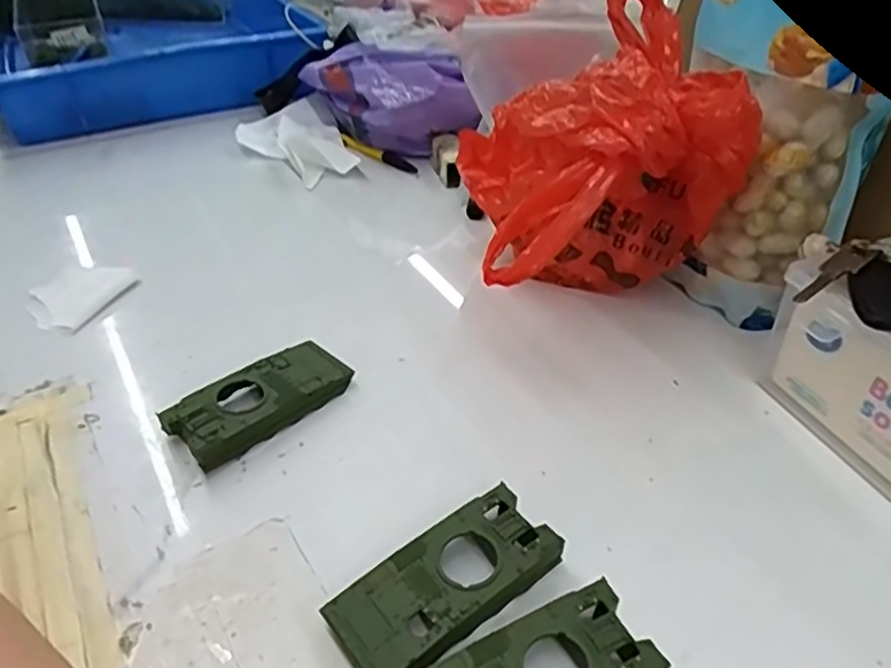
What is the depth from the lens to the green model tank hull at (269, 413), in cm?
40.9
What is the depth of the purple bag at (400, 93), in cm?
68.1
